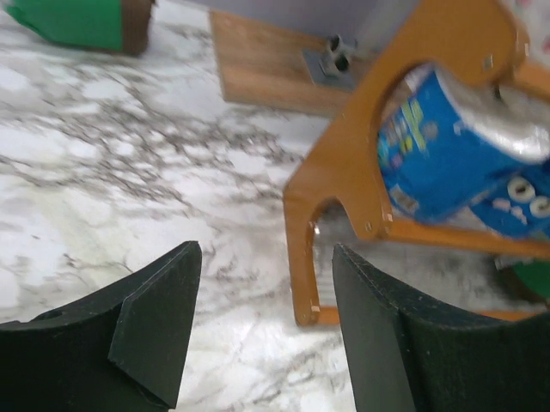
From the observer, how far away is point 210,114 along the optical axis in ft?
1.604

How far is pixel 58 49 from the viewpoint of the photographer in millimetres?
443

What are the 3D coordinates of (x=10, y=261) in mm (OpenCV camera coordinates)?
(-243, 47, 303)

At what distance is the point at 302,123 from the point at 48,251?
399mm

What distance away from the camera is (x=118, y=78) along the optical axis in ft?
1.499

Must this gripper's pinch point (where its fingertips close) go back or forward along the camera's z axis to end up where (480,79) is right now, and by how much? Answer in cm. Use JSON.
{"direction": "forward", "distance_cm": 5.0}

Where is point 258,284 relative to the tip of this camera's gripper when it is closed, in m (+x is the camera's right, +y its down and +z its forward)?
(-0.015, 0.067, 0.237)

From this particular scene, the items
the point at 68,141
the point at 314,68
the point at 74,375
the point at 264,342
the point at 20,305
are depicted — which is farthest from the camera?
the point at 314,68

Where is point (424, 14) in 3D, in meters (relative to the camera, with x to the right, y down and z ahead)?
(0.110, -0.147, 0.250)

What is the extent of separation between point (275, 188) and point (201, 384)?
257 millimetres

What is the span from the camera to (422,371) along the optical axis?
2.29 inches

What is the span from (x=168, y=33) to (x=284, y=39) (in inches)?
8.65

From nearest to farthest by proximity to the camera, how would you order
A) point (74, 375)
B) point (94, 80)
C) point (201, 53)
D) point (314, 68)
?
point (74, 375) < point (94, 80) < point (201, 53) < point (314, 68)

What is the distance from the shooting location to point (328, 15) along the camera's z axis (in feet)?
2.255

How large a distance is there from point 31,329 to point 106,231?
0.325 meters

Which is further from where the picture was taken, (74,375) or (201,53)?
(201,53)

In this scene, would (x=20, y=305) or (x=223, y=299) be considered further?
(x=223, y=299)

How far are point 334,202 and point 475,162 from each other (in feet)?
0.457

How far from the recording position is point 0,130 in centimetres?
35.9

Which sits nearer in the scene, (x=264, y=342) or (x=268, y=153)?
(x=264, y=342)

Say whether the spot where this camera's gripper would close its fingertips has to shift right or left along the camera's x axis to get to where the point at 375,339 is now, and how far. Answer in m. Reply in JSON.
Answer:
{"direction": "right", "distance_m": 0.031}

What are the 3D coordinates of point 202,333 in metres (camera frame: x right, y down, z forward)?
(-0.075, 0.124, 0.336)

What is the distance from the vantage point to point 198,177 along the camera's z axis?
42.7 centimetres

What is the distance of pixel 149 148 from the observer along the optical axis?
0.420 meters

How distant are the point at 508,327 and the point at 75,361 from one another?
69 mm

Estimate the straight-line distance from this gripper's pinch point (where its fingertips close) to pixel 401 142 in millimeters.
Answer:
179

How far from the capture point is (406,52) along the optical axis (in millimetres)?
264
